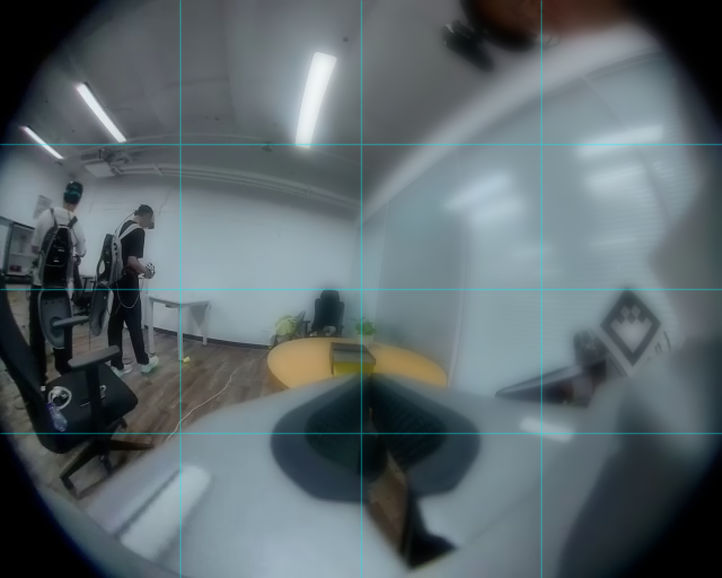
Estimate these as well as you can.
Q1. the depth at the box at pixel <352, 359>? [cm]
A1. 75

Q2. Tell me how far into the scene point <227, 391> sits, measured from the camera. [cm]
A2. 123

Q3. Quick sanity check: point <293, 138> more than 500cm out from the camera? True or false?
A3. False.

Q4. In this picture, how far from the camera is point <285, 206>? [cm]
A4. 276

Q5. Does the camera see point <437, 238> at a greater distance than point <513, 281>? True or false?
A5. True.

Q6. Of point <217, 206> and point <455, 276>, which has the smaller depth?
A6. point <455, 276>

